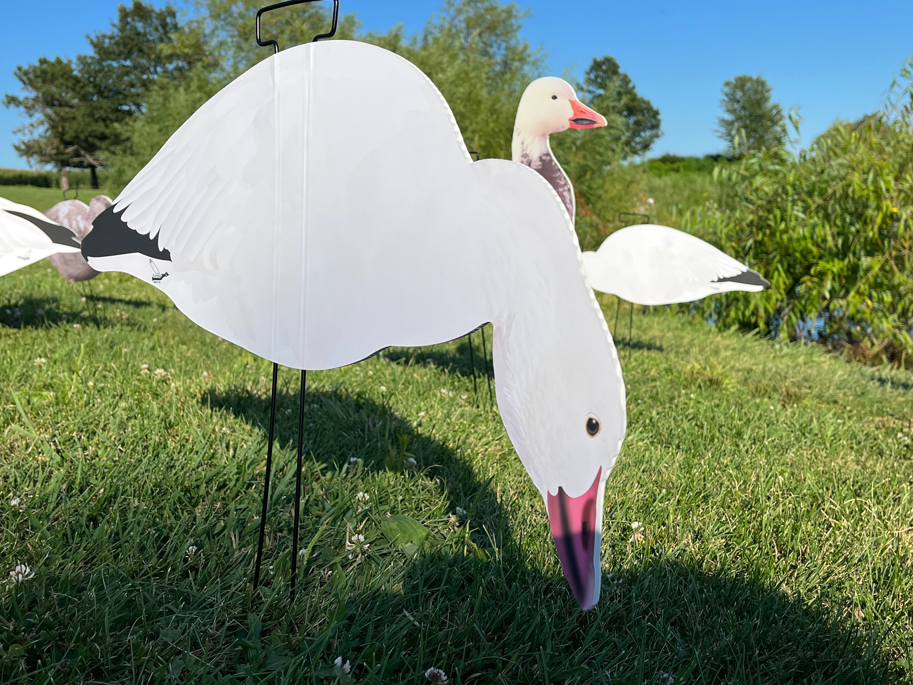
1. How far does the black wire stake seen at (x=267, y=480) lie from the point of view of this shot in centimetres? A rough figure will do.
About 77 centimetres.
